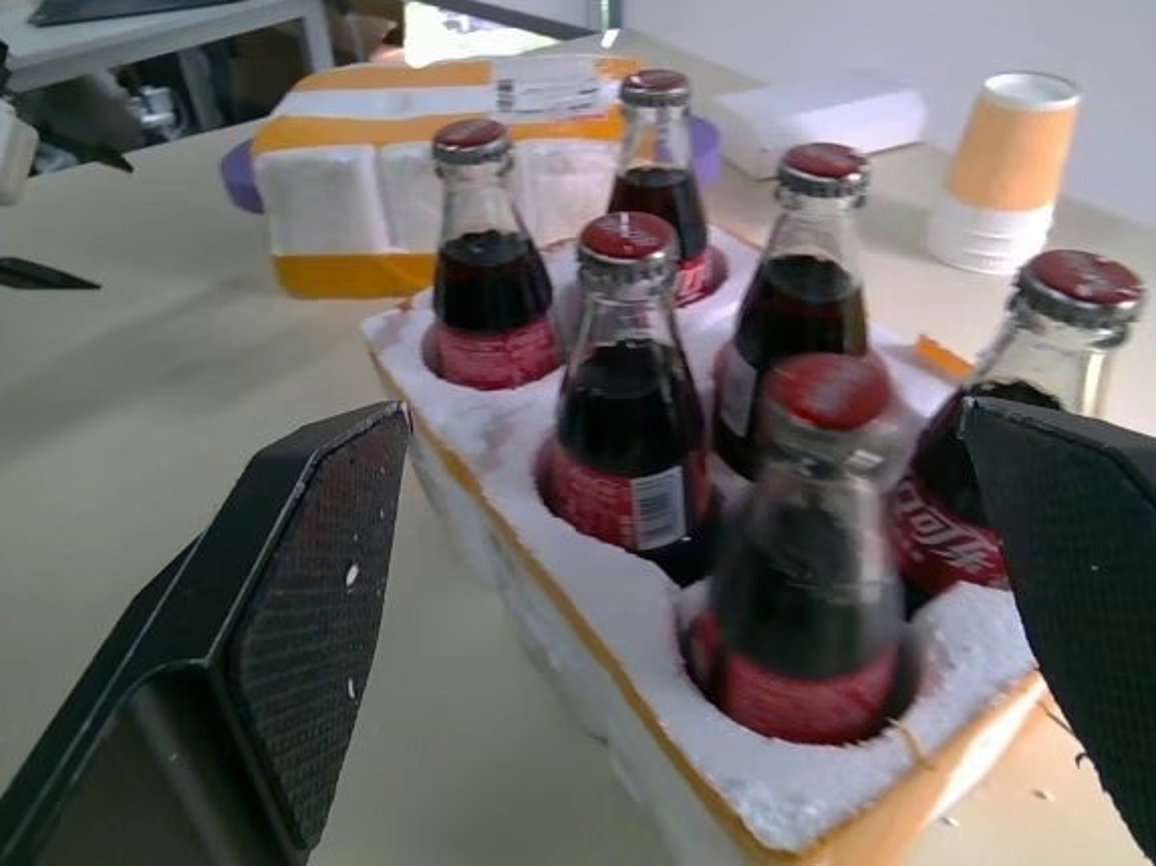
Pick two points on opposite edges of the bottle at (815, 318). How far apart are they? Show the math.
Actual size: about 4.3 cm
Endpoints: (746, 297), (867, 335)
Size in the image = sqrt((867 - 746)^2 + (335 - 297)^2) = 127 px
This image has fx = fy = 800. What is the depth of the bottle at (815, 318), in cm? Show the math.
Depth = focal length * actual size / size in the image = 800 * 4.3 / 127 = 27.1 cm
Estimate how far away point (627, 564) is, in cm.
23.6
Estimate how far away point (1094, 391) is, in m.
0.206
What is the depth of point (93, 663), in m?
0.057
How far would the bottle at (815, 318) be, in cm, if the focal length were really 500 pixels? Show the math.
Depth = focal length * actual size / size in the image = 500 * 4.3 / 127 = 16.9 cm
